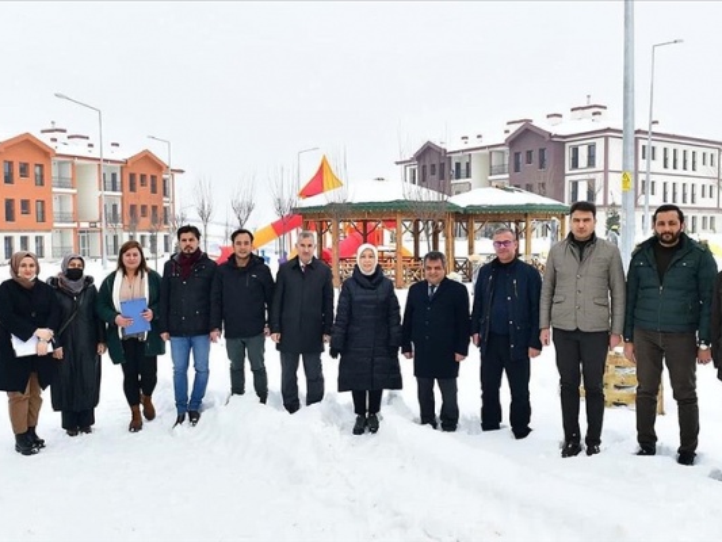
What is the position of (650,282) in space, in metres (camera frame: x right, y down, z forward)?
(2.18, 0.09, 5.25)

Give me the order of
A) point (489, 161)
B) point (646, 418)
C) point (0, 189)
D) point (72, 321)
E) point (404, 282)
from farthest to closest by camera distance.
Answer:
point (489, 161)
point (0, 189)
point (404, 282)
point (72, 321)
point (646, 418)

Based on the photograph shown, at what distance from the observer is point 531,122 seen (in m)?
51.5

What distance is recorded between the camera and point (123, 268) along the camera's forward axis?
7042 mm

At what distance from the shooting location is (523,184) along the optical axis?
52.2 metres

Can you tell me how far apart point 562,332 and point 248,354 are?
3.14m

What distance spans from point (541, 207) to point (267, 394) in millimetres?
16175

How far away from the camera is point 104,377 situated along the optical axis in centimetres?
980

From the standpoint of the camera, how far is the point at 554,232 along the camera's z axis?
114 ft

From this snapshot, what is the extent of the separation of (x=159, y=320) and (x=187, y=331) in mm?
349

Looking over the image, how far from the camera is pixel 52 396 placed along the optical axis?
681cm

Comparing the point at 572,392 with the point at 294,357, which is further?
the point at 294,357

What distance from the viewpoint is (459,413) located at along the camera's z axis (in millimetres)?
6954

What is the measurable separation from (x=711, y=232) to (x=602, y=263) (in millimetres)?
53709

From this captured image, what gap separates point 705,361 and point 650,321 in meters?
0.46

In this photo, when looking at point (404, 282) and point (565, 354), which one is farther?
point (404, 282)

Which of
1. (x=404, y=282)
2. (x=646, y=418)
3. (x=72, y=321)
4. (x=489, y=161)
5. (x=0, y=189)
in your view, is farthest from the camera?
(x=489, y=161)

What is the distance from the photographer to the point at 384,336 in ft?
21.5

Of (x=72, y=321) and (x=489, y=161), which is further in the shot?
(x=489, y=161)

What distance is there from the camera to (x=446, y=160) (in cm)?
2324

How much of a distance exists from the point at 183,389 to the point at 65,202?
4920 centimetres

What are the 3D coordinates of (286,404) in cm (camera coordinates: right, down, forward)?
(-75, 135, 709)

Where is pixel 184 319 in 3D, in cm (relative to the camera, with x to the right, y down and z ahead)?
(-173, 47, 689)
